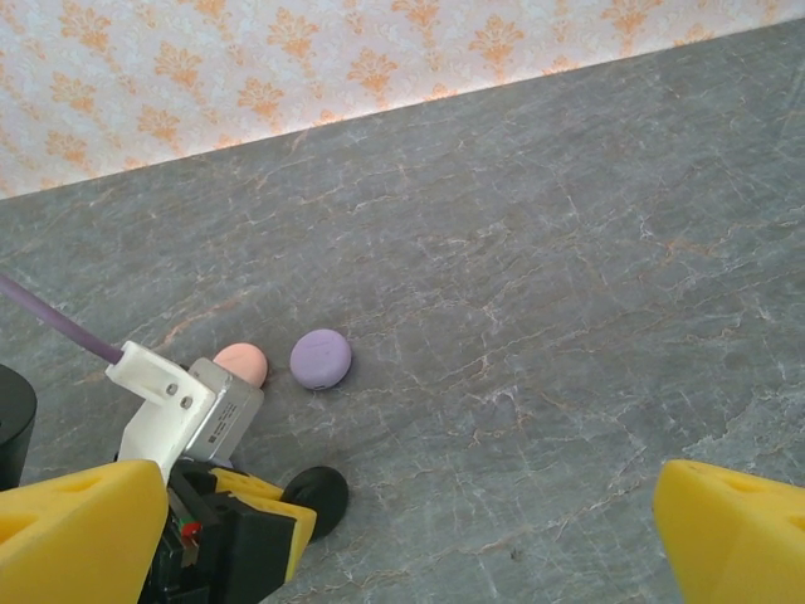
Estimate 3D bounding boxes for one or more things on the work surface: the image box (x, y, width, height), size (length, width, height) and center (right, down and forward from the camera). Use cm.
1. purple round macaron: [289, 330, 63, 60]; [4.6, 4.6, 2.0]; [-6.3, 4.8, 39.0] cm

